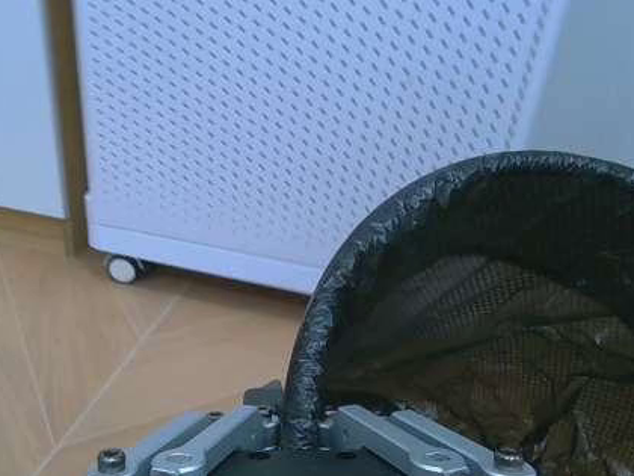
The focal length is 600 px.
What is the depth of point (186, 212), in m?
0.799
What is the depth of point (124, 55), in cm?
72.0
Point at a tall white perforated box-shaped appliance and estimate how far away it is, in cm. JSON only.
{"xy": [295, 53], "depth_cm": 66.1}
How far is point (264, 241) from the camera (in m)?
0.785
